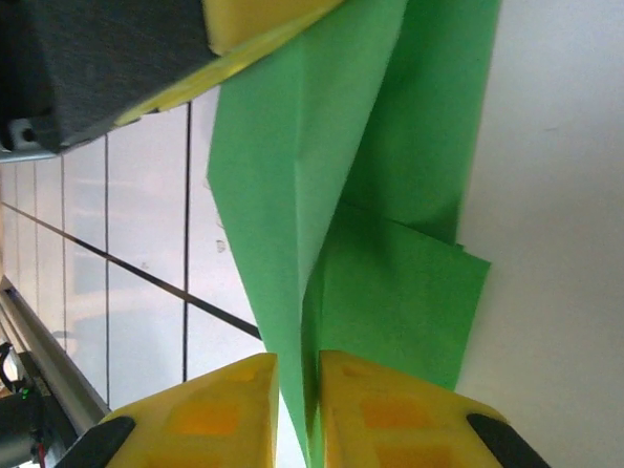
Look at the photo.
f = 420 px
Query: How far should the hand move laterally to line up with the green paper at pixel [372, 153] in mm?
Result: My estimate is 19 millimeters right.
Query: If the hand keeps moving straight where it points, how far until the fingertips are level with the green paper at pixel [372, 153] in mm?
Result: Approximately 32 millimeters.
